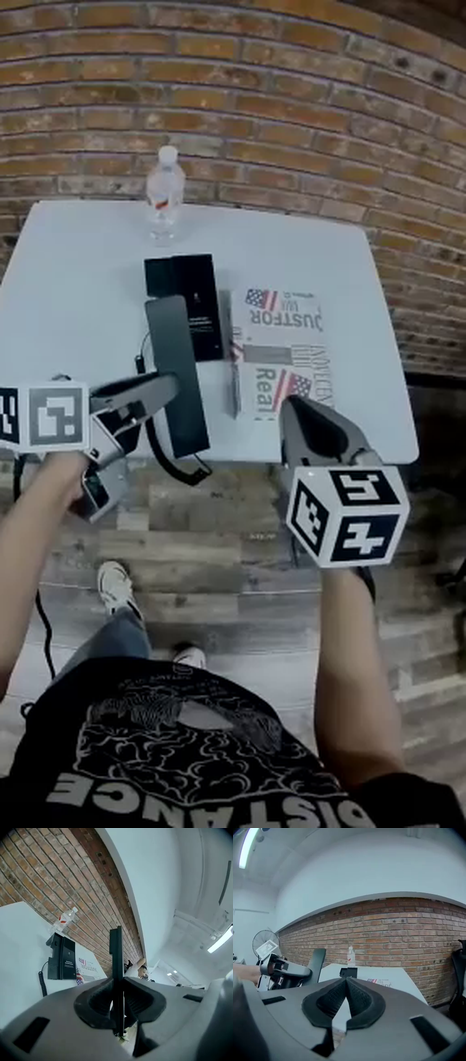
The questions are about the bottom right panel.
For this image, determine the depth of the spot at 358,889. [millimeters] 543mm
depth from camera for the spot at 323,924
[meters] 0.896m
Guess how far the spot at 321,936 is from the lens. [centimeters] 92.4cm
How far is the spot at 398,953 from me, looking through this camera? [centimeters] 59.6cm
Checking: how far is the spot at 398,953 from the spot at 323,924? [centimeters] 96.6cm
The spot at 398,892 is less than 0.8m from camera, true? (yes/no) yes
